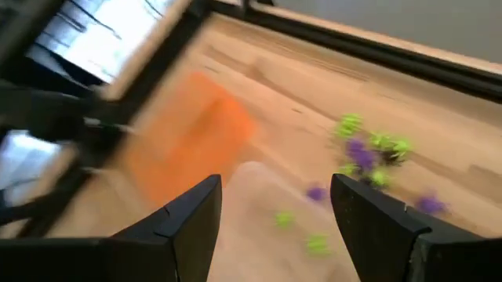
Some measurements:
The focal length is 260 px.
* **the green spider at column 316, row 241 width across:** 23 millimeters
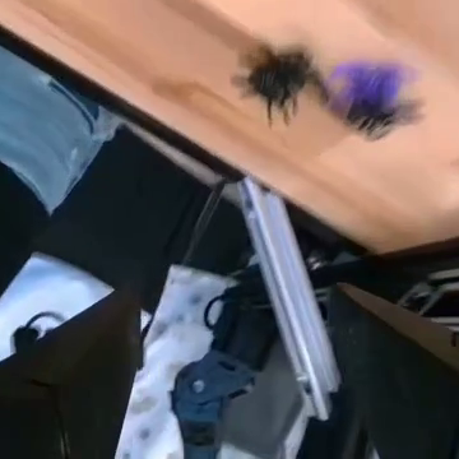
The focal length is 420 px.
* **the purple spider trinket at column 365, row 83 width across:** 26 millimeters
